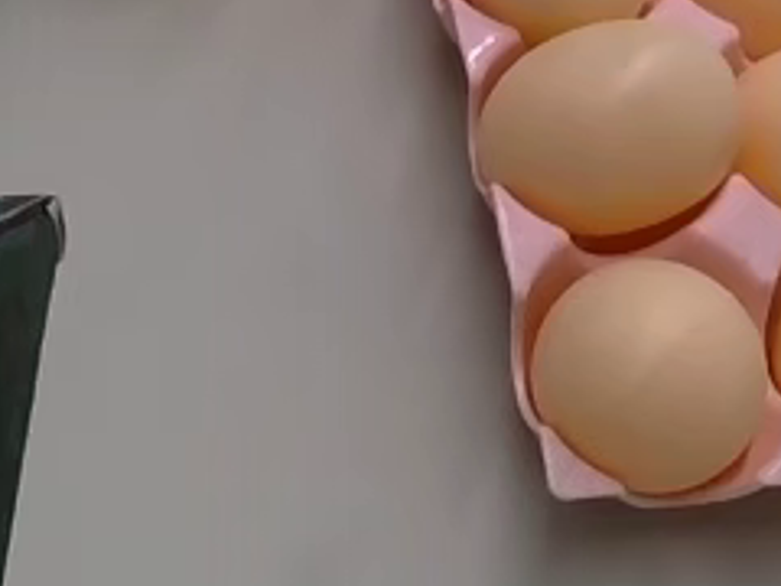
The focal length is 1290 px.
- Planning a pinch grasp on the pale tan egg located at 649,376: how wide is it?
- Approx. 3.9cm
